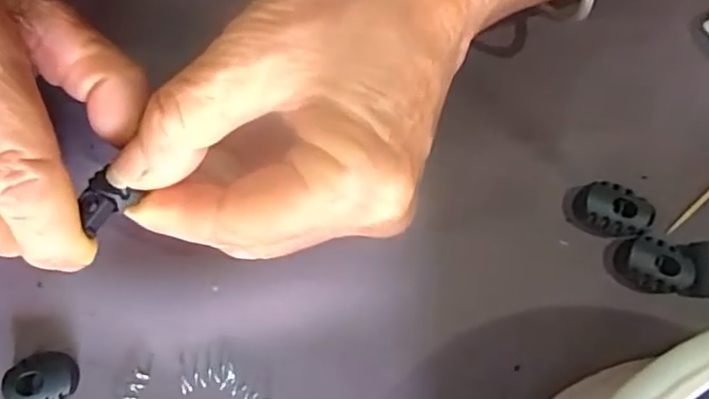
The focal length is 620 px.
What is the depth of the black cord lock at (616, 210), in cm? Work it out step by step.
Endpoints: (566, 198), (653, 226)
Actual size ~ 3.1 cm
Apparent size = sqrt((653 - 566)**2 + (226 - 198)**2) = 91 px
Distance from the camera = focal length * actual size / apparent size = 620 * 3.1 / 91 = 21.1 cm
